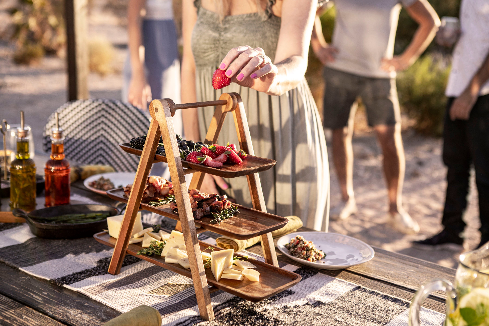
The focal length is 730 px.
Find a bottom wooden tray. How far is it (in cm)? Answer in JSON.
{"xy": [228, 285], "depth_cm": 127.5}
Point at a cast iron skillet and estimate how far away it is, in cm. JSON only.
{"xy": [65, 227], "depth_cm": 153.3}
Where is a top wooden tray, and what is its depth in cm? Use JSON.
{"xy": [223, 170], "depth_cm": 122.7}
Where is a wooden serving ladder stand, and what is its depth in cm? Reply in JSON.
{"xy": [181, 186], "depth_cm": 126.3}
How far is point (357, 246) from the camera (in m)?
1.55
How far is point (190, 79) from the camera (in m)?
1.91
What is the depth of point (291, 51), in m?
1.58
